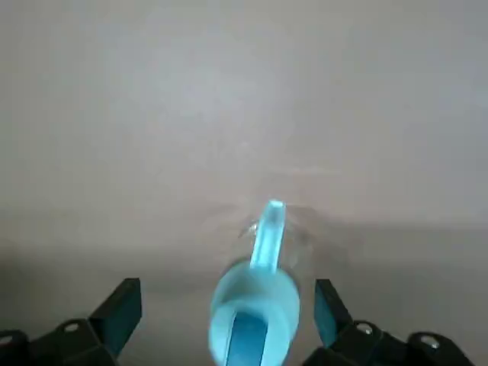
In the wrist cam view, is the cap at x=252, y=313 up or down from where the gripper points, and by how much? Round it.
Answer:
1in down
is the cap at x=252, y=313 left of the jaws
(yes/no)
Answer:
No
